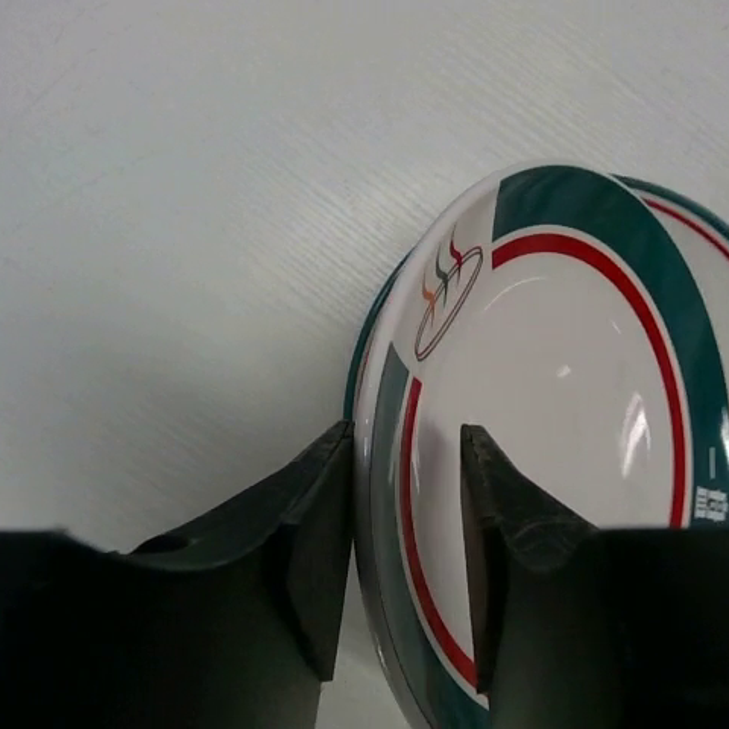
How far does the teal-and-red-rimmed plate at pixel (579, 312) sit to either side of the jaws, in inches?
2.3 in right.

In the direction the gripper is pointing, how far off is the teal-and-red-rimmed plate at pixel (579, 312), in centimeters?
7.1 cm.

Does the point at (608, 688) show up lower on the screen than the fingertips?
Yes.

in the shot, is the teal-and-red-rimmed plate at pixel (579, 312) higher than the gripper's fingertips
Yes.

